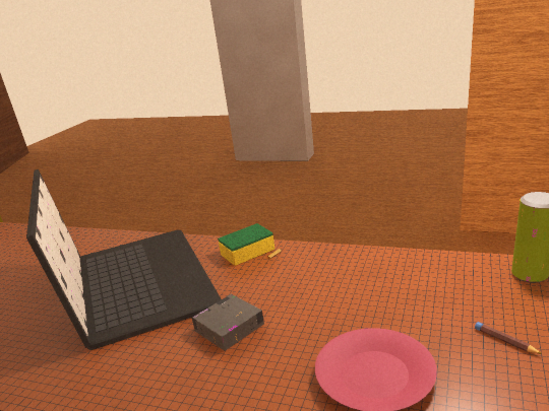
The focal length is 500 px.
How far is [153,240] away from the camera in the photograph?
40.47 inches

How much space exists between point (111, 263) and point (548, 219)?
75.6 centimetres

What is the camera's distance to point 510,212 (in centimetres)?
249.3

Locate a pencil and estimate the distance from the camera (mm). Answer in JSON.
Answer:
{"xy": [505, 338], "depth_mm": 641}

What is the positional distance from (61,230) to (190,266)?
0.779 feet

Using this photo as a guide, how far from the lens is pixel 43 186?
891 millimetres

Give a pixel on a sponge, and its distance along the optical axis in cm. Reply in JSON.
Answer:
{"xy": [246, 244], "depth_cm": 91.1}

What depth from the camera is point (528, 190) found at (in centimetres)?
242.1

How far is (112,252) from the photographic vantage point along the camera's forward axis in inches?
39.32

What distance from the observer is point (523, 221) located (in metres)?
0.731

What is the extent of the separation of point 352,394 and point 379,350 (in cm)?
9.0

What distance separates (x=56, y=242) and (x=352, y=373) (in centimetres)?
50.6

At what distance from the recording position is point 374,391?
1.931ft

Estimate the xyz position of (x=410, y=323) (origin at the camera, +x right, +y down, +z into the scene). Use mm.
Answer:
(196, 171, 704)

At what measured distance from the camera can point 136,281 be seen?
0.878 m

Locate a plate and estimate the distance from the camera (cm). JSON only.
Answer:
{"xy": [375, 369], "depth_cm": 62.1}

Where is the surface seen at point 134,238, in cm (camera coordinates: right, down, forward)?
(-30.2, 7.3, 107.1)
